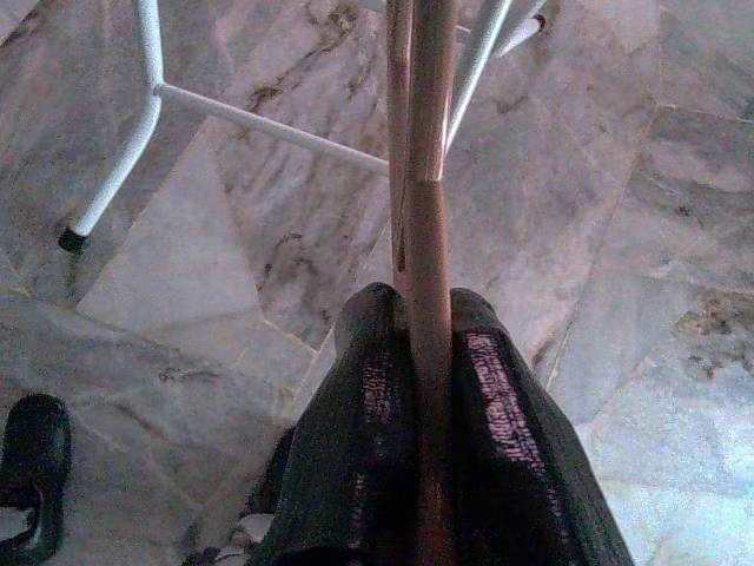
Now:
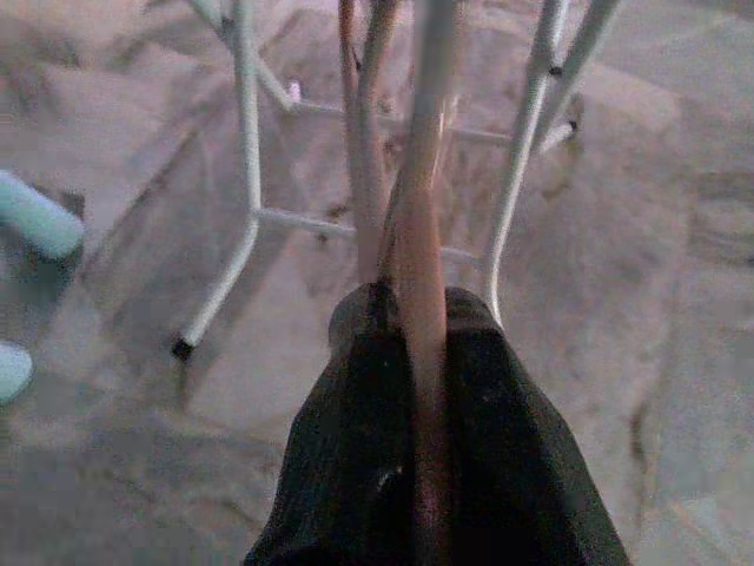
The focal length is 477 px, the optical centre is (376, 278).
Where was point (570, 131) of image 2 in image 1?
[539, 30]
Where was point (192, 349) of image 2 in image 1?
[83, 240]
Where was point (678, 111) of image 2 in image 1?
[656, 27]
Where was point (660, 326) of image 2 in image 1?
[582, 265]
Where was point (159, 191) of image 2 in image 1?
[38, 32]
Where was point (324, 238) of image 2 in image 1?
[245, 129]
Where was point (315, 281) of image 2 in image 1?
[232, 175]
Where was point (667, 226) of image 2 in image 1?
[613, 161]
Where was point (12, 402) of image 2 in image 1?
out of view
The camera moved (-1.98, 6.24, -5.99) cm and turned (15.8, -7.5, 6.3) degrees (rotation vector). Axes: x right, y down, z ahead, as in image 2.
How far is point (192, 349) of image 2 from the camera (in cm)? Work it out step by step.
In image 1: (83, 240)
Lens distortion: small
With the camera's turn undone = (83, 240) rotated by (-15.8, 7.5, -6.3) degrees = (162, 399)
Shift in y = 399 - 349 = 50 px
Pixels from centre = 399 - 278 = 121 px
Depth = (focal length * move down - pixels from centre * move ahead) / shift = (477 * 6.24 - 121 * (-5.99)) / 50 = (2976.48 - (-724.79)) / 50 = 3701.27 / 50 = 74.0 cm
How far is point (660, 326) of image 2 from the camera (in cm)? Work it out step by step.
In image 1: (582, 265)
Lens distortion: small
With the camera's turn undone = (582, 265) rotated by (-15.8, 7.5, -6.3) degrees = (672, 374)
Shift in y = 374 - 326 = 48 px
Pixels from centre = 374 - 278 = 96 px
Depth = (focal length * move down - pixels from centre * move ahead) / shift = (477 * 6.24 - 96 * (-5.99)) / 48 = (2976.48 - (-575.04)) / 48 = 3551.52 / 48 = 74.0 cm
